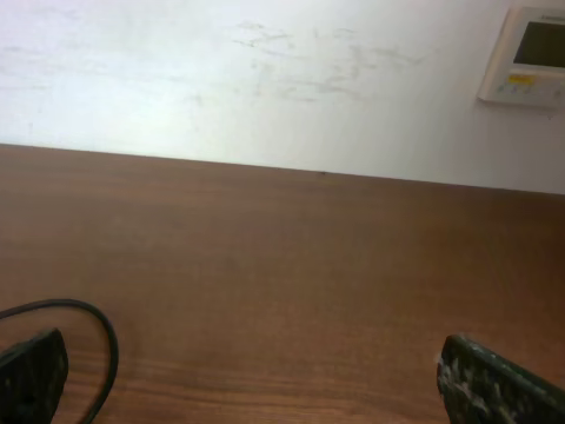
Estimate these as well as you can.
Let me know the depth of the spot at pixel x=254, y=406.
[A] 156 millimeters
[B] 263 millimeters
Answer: [B] 263 millimeters
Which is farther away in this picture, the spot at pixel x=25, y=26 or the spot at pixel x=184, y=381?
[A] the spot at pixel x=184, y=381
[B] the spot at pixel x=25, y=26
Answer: [B] the spot at pixel x=25, y=26
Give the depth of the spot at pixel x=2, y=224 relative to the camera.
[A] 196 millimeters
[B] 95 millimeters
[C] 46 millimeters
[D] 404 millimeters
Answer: [D] 404 millimeters
